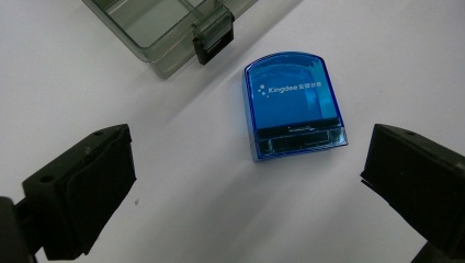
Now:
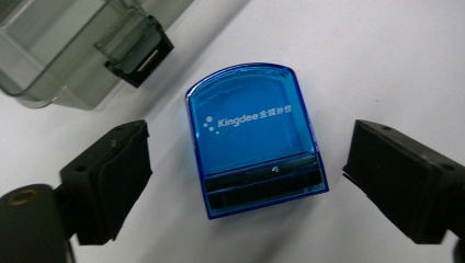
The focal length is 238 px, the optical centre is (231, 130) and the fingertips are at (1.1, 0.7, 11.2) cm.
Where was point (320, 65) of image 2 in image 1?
[339, 62]
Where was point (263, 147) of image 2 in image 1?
[300, 110]
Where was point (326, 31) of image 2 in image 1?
[343, 39]
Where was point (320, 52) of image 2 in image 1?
[339, 53]
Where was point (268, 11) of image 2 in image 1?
[301, 21]
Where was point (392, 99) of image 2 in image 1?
[391, 91]
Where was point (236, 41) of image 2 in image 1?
[277, 40]
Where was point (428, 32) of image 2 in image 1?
[417, 46]
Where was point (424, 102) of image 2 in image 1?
[416, 96]
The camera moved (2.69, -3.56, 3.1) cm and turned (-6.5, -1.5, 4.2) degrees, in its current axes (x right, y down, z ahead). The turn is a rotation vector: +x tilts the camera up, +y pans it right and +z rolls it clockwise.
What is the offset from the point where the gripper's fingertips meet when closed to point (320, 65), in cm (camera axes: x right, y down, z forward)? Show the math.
Match in image 1: (339, 62)
Lens distortion: small
Without the rotation = (339, 62) rotated by (6.5, 1.5, -4.2) degrees = (345, 22)
Disparity in y = 22 - 65 = -43 px
Pixels from centre = 22 - 130 = -108 px
Depth = (focal length · move down - pixels from centre · move ahead) / disparity = (238 · (-3.56) - (-108) · 3.1) / (-43) = (-847.28 - (-334.8)) / (-43) = -512.48 / (-43) = 11.9 cm
Right of the camera = (x - centre x) · depth / focal length = (320 - 231) · 11.9 / 238 = 4.5 cm
Down from the camera = (y - centre y) · depth / focal length = (65 - 130) · 11.9 / 238 = -3.2 cm
From the fingertips = (right, down, depth) - fingertips = (4.5, -3.2, 11.9) - (1.1, 0.7, 11.2) = (3.4, -3.9, 0.7) cm
Between the fingers? no
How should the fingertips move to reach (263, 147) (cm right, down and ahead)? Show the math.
Match in image 1: (300, 110)
Lens distortion: small
Without the rotation = (300, 110) rotated by (6.5, 1.5, -4.2) degrees = (305, 77)
Disparity in y = 77 - 147 = -70 px
Pixels from centre = 77 - 130 = -53 px
Depth = (focal length · move down - pixels from centre · move ahead) / disparity = (238 · (-3.56) - (-53) · 3.1) / (-70) = (-847.28 - (-164.3)) / (-70) = -682.98 / (-70) = 9.8 cm
Right of the camera = (x - centre x) · depth / focal length = (263 - 231) · 9.8 / 238 = 1.3 cm
Down from the camera = (y - centre y) · depth / focal length = (147 - 130) · 9.8 / 238 = 0.7 cm
From the fingertips = (right, down, depth) - fingertips = (1.3, 0.7, 9.8) - (1.1, 0.7, 11.2) = (0.2, 0.0, -1.4) cm
Between the fingers? yes
